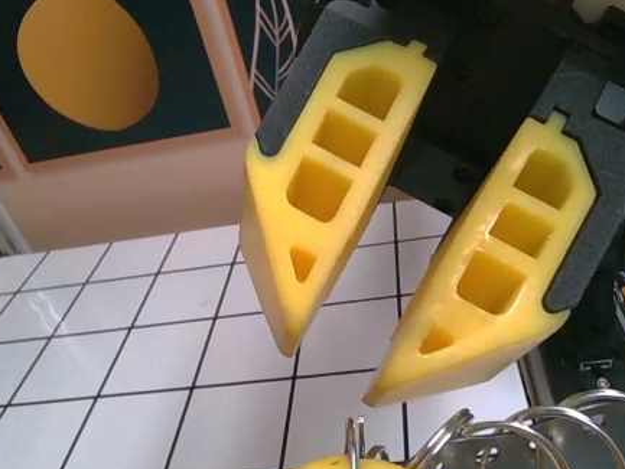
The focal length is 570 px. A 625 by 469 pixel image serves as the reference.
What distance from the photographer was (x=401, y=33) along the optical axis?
0.398ft

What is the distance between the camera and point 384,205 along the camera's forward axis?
0.74m

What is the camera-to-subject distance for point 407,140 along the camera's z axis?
159 mm

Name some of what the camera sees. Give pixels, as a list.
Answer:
- thin silvery wire keyring (355, 448)

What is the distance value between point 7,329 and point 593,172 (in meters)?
0.73

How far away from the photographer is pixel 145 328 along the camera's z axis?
636mm

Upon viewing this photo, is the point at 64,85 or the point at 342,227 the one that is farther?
the point at 64,85

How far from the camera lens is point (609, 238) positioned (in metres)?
0.11

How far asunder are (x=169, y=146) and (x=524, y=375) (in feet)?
1.84

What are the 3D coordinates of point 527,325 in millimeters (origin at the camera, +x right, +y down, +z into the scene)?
(40, 17, 103)

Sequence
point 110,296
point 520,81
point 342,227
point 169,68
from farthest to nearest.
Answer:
point 169,68
point 110,296
point 520,81
point 342,227

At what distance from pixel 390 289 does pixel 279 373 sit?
0.492ft

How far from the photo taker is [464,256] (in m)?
0.11

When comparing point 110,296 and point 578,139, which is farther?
point 110,296

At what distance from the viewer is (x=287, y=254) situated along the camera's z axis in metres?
0.11

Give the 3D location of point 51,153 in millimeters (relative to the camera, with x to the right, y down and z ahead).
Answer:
(-367, -113, 834)

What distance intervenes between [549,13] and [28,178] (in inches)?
34.28

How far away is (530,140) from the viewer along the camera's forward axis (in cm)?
11.3
